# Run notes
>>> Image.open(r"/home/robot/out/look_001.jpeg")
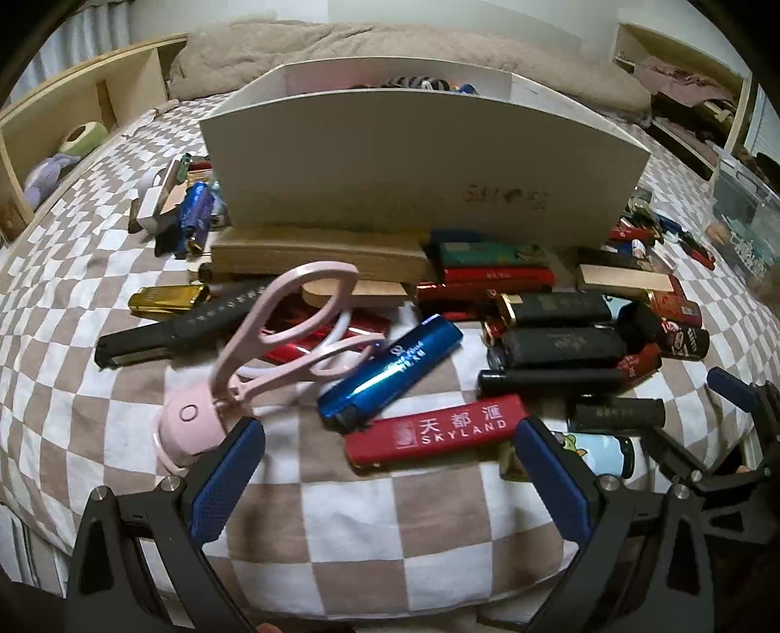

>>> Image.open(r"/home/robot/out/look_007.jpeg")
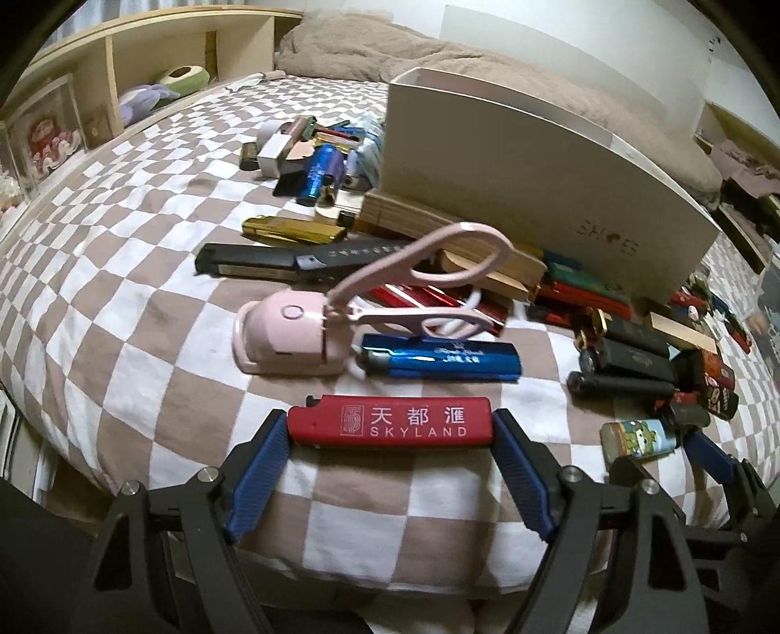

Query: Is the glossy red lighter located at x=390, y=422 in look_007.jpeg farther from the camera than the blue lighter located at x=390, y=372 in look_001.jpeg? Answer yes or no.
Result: No.
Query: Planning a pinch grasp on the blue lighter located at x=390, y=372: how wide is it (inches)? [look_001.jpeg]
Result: ~1 in.
